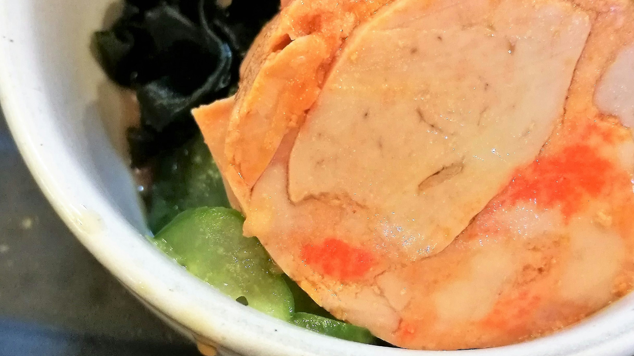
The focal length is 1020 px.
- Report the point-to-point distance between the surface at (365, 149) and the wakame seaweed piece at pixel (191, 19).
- 4.0 centimeters.
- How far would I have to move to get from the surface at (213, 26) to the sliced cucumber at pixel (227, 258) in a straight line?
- 3.6 centimeters.
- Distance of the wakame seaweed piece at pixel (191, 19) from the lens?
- 13.7 centimeters.
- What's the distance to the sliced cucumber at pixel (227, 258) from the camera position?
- 11.7 centimeters.
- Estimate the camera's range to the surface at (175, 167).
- 13.1 centimeters.
